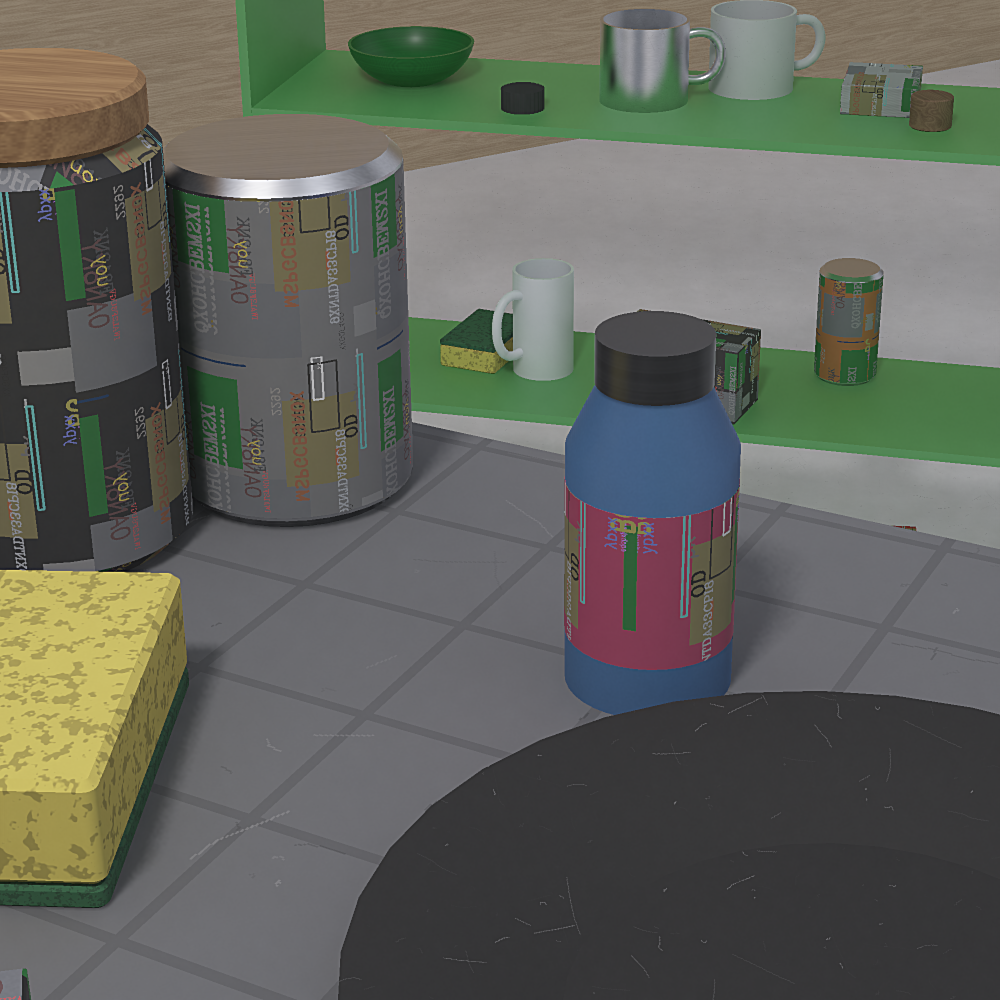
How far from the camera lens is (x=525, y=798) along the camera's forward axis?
19.52 inches

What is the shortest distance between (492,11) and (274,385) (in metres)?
3.405

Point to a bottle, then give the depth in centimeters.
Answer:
(650, 519), 52.7 centimeters

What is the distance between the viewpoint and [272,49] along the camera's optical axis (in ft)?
7.132

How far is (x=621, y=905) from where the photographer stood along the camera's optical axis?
47.7 cm

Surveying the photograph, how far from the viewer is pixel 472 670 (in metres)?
0.576

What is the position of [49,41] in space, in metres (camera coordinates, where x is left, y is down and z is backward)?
(0.740, -0.753, -3.513)

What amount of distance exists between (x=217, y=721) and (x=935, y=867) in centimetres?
18.7

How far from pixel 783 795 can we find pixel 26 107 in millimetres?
264

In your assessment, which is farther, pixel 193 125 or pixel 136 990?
pixel 193 125

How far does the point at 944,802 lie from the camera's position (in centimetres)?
50.2

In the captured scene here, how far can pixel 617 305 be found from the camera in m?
3.337

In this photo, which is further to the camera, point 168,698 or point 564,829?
point 168,698

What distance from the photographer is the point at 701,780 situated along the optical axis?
0.508m

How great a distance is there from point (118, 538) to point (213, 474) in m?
0.044

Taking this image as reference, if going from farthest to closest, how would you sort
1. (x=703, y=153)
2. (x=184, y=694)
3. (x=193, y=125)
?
1. (x=703, y=153)
2. (x=193, y=125)
3. (x=184, y=694)

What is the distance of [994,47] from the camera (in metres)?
4.589

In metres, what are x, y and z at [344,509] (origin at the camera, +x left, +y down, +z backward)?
(0.047, 0.003, -0.650)
